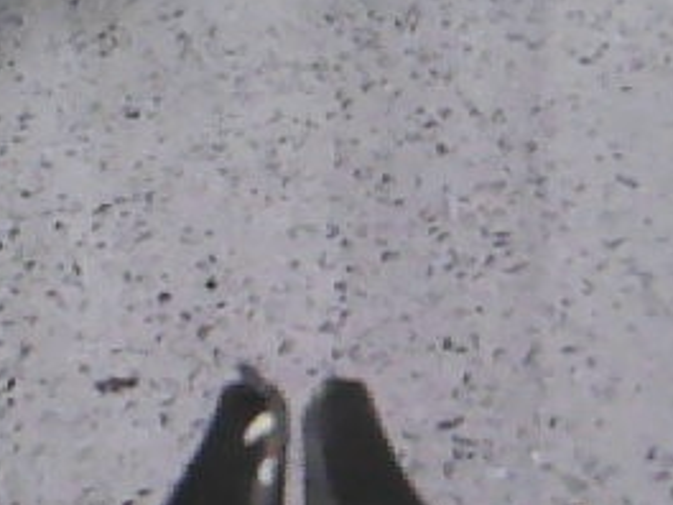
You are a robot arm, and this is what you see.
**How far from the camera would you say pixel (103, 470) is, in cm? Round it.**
17

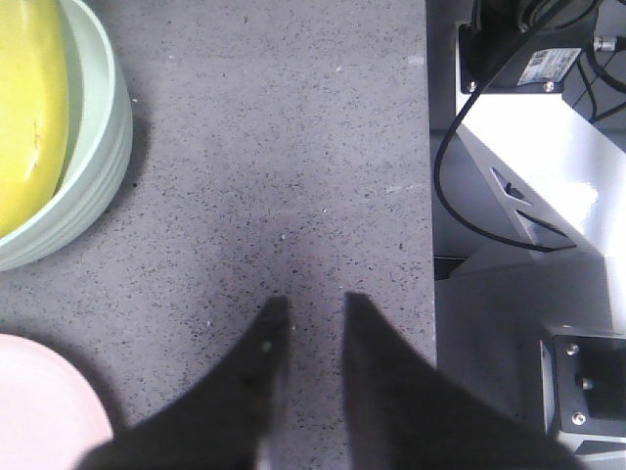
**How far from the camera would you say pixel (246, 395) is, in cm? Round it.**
7

